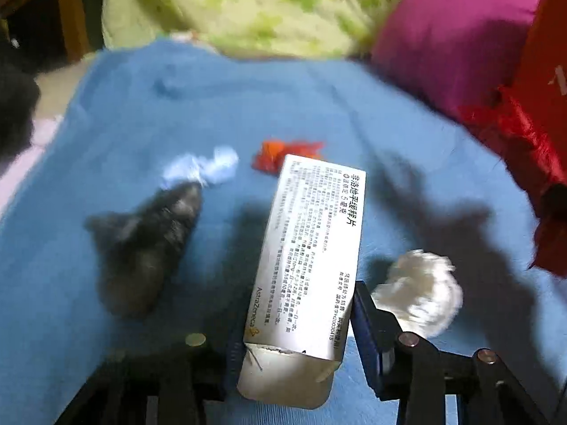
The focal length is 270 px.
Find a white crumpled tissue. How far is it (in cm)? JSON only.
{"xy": [423, 296], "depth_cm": 14.3}
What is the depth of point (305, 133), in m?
0.323
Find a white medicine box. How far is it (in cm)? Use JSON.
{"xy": [312, 269], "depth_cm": 11.0}
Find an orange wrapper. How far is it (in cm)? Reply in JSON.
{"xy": [271, 153], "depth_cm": 26.0}
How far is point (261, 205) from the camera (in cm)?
24.4
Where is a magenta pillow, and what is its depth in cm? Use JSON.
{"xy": [454, 43], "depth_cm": 33.0}
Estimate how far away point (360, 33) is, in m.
0.669
